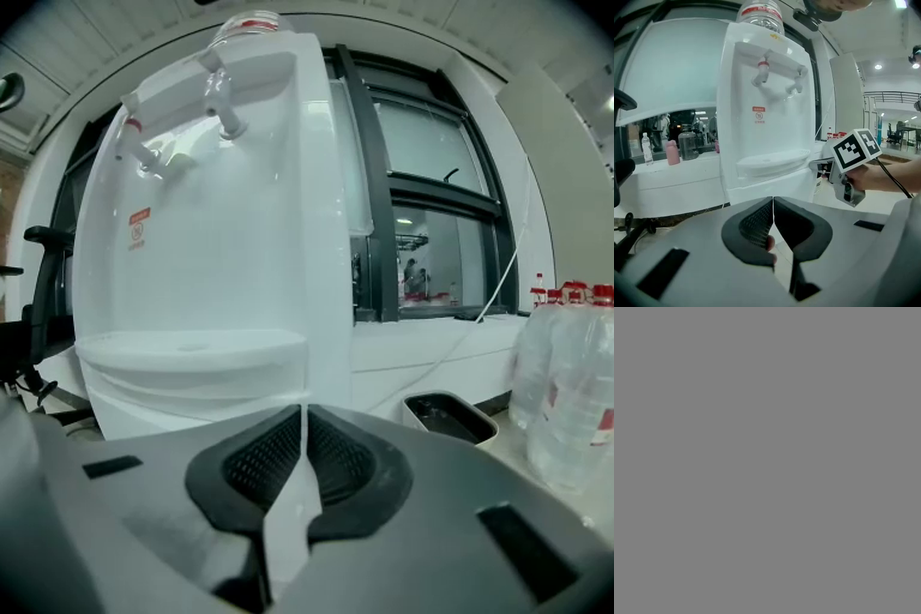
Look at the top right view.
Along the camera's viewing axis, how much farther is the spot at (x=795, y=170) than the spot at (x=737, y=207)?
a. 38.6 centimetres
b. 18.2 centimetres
b
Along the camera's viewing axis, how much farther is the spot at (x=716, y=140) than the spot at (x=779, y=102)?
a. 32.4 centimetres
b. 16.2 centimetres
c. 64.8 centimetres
a
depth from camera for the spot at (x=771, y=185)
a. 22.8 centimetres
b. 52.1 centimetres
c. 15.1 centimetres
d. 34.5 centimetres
a
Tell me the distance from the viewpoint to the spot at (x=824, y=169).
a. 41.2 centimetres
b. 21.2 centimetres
b
